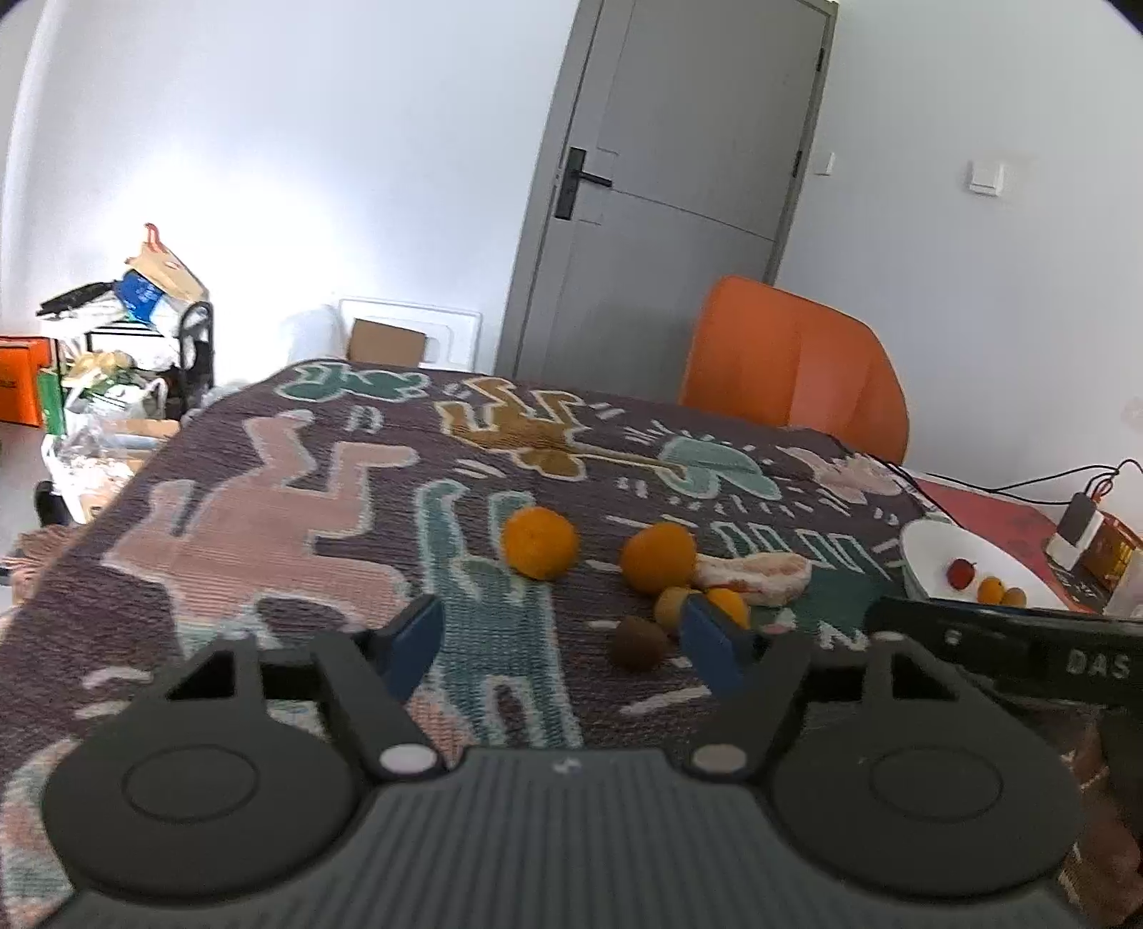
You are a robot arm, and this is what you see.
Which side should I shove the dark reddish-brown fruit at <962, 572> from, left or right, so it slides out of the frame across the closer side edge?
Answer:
left
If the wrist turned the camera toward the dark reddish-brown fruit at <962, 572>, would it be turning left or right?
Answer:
right
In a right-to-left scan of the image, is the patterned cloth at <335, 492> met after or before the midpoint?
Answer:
after
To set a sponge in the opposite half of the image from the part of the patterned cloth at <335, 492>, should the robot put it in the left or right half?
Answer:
right
